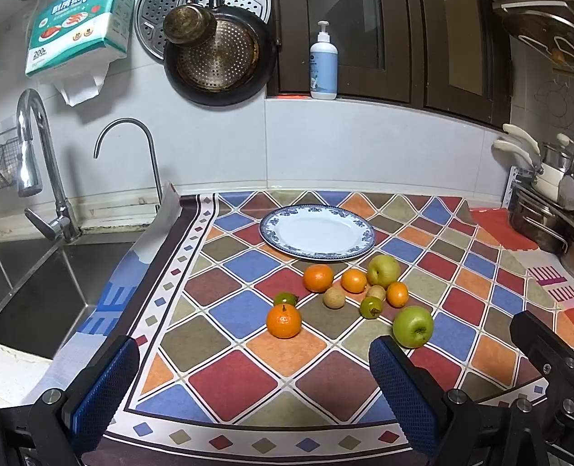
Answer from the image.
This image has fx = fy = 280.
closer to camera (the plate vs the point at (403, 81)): the plate
